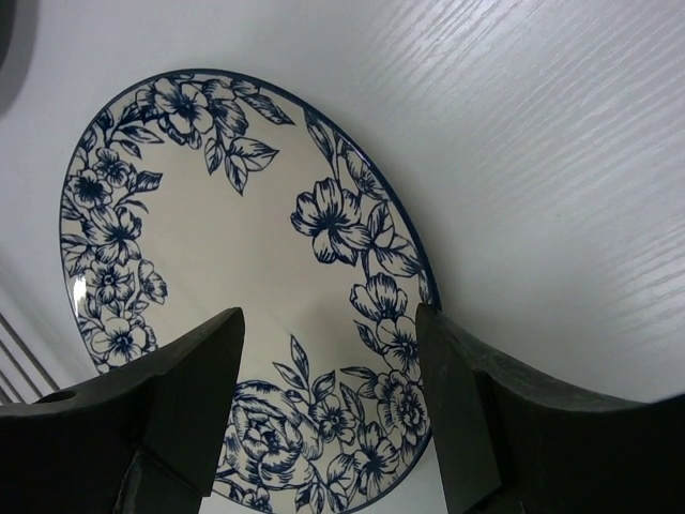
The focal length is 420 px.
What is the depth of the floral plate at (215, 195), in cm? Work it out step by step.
Physical span ≈ 20.7 cm
Edges: (93, 121), (420, 454)
Apparent span = √((420 − 93)² + (454 − 121)²) = 467 px
Depth = focal length × physical span / apparent span = 420 × 20.7 / 467 = 18.6 cm
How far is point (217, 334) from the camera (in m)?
0.12
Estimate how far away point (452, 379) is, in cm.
9.9
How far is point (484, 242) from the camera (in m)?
0.15
